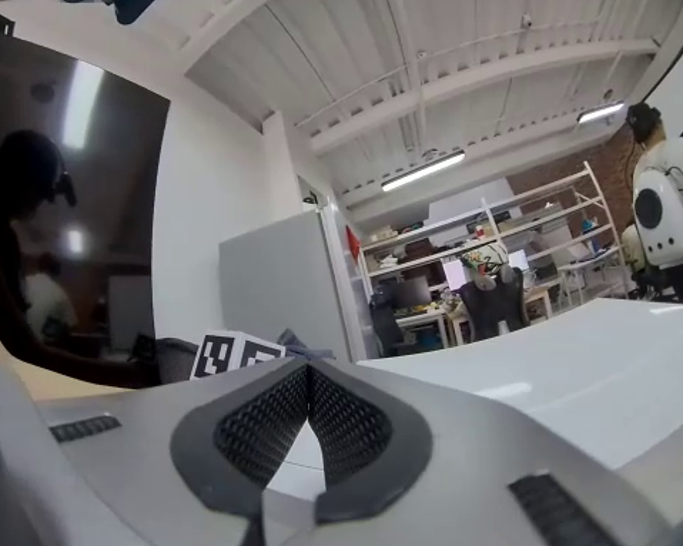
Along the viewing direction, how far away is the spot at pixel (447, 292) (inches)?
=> 102.4
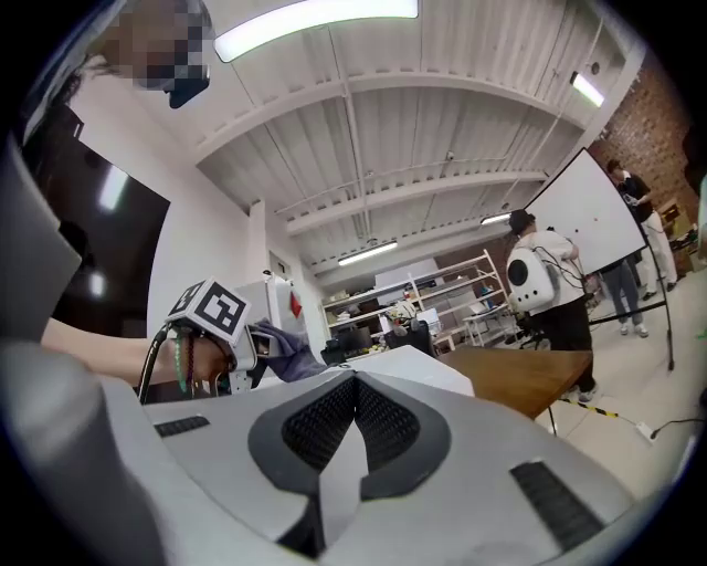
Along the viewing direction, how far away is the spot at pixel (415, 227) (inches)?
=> 140.5
